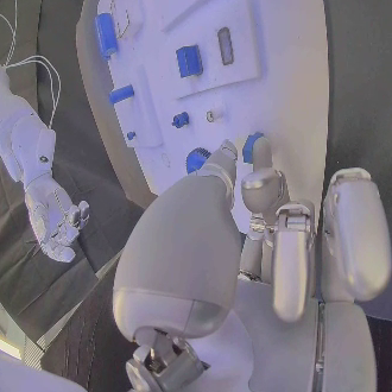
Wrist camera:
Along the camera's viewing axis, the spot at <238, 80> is 11.7 cm out.
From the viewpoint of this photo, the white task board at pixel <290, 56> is 8.4 cm away.
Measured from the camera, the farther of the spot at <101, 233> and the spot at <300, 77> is the spot at <101, 233>.
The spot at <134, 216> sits 135.1 cm from the camera.
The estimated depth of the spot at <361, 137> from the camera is 7.2 cm.
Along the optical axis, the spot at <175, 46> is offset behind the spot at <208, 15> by 3.9 cm.
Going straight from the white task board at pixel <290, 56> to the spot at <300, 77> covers 1.5 cm.
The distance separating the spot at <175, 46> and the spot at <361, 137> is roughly 19.0 cm.
